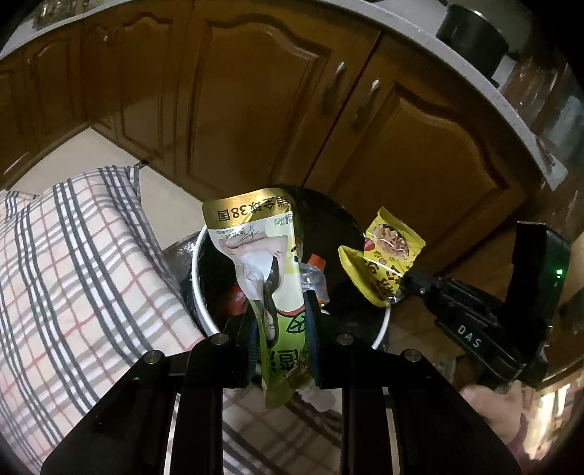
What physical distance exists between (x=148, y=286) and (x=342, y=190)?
1.512ft

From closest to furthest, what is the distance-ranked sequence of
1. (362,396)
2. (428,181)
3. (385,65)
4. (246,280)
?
(362,396)
(246,280)
(385,65)
(428,181)

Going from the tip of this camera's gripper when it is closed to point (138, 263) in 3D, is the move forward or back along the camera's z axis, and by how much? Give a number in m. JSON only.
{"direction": "forward", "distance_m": 0.039}

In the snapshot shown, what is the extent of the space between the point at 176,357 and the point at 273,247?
0.223 feet

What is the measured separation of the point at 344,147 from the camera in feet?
1.429

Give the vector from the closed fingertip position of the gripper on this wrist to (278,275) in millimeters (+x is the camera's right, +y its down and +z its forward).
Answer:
(-1, -18, -21)

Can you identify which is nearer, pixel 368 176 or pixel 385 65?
pixel 385 65

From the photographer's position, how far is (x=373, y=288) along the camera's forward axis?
6.35 inches

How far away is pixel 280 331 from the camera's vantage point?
0.340ft

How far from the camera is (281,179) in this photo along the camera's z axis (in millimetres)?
573

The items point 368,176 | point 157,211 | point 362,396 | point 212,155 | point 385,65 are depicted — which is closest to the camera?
point 362,396

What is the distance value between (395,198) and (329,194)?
0.164 metres

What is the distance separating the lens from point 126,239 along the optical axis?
0.180m

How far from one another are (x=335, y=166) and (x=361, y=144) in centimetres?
8.5

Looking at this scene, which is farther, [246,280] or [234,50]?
[234,50]

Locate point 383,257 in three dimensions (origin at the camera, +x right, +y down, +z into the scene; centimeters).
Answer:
(7.2, 1.2, 14.9)

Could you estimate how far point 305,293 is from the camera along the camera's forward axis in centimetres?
11.1

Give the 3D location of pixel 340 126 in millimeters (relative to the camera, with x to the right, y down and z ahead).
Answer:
(121, -231, 404)

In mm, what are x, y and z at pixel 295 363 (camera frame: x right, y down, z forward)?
(7, 60, 98)

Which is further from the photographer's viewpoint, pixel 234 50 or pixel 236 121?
pixel 236 121

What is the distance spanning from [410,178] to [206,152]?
562mm

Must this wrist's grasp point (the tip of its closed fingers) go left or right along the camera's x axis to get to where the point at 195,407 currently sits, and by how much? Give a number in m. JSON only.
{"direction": "left", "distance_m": 0.023}

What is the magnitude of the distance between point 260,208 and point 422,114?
399 millimetres

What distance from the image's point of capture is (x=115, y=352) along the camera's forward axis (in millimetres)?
131

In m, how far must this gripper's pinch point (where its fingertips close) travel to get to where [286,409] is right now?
0.098

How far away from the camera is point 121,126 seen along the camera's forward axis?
72.6 cm

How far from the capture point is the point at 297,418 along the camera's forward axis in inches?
5.49
